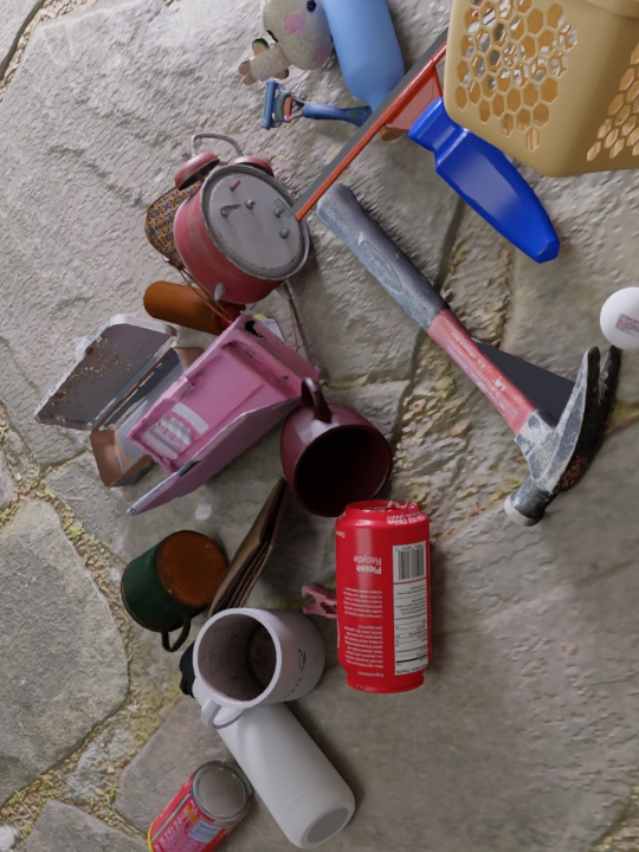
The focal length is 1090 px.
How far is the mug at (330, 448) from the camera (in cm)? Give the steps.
Edges: (285, 422), (381, 490)
Real size: about 9.8 cm
Size in pixels = sqrt((381 - 285)^2 + (490 - 422)^2) = 118 px
Distance = focal length * real size / size in pixels = 1090 * 9.8 / 118 = 90.5 cm
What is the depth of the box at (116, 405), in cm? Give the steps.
Edges: (202, 349), (101, 481)
Real size: about 17.4 cm
Size in pixels = sqrt((202 - 101)^2 + (481 - 349)^2) = 166 px
Distance = focal length * real size / size in pixels = 1090 * 17.4 / 166 = 114.3 cm
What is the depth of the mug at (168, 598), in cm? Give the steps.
Edges: (203, 534), (141, 626)
Real size: about 11.1 cm
Size in pixels = sqrt((203 - 141)^2 + (626 - 534)^2) = 111 px
Distance = focal length * real size / size in pixels = 1090 * 11.1 / 111 = 109.0 cm
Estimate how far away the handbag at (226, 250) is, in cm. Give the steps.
Edges: (145, 308), (289, 195)
Real size: about 16.7 cm
Size in pixels = sqrt((289 - 145)^2 + (308 - 195)^2) = 183 px
Distance = focal length * real size / size in pixels = 1090 * 16.7 / 183 = 99.5 cm
